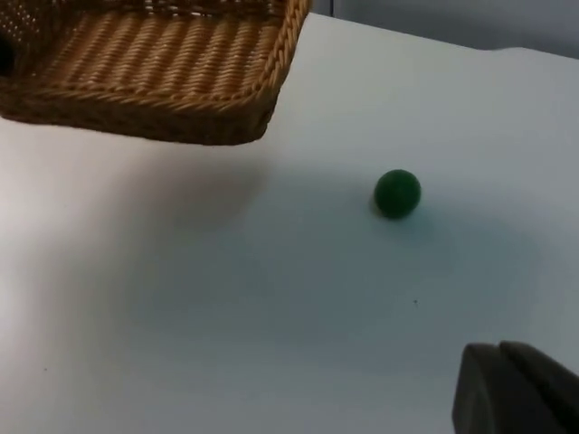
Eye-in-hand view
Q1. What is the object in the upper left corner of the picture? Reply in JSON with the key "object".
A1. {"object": "brown wicker basket"}

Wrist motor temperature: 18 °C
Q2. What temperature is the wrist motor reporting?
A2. The wrist motor is reporting 18 °C.

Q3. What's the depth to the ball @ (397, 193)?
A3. Approx. 19.3 inches.

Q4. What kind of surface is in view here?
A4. A plain, pale, smooth surface

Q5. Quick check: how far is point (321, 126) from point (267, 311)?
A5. Approx. 9.9 inches.

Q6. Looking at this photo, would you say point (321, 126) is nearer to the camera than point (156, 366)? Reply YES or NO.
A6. NO.

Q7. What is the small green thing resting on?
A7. The small green thing is resting on the pale, smooth surface.

